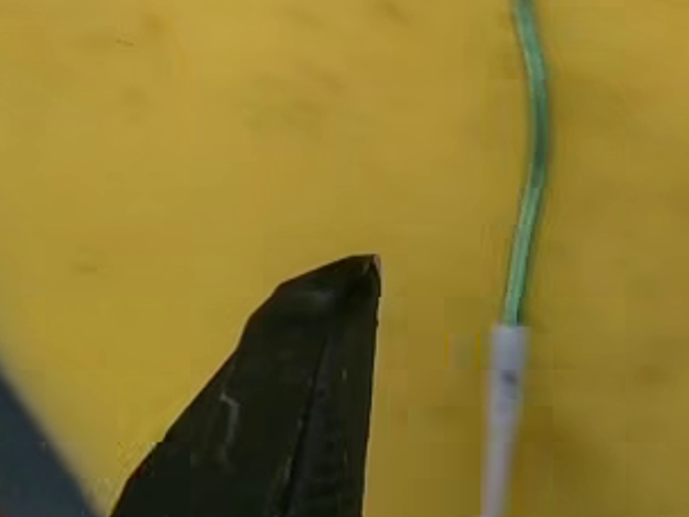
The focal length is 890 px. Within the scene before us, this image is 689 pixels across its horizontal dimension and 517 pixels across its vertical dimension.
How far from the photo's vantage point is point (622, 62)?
0.14m

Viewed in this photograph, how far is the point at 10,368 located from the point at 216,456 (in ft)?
0.27

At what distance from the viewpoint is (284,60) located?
0.479 ft

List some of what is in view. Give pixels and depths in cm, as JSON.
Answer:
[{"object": "green candle", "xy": [531, 75], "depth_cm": 14.2}]

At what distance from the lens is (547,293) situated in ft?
0.44

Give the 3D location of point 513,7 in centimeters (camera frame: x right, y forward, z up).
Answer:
(2.8, 14.4, 4.2)

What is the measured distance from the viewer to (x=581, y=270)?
0.14 metres

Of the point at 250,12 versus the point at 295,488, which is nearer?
the point at 295,488

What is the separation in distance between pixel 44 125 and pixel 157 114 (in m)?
0.02

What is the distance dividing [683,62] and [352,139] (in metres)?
0.06

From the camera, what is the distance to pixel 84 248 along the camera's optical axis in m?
0.14

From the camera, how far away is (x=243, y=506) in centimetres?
6.5

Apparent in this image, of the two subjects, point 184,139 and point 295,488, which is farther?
point 184,139

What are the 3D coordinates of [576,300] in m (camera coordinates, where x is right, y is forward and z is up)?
(0.035, 0.134, -0.006)

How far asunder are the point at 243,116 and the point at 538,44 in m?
0.05

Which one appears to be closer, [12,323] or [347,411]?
[347,411]

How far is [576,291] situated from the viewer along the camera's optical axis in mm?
134

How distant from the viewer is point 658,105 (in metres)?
0.14
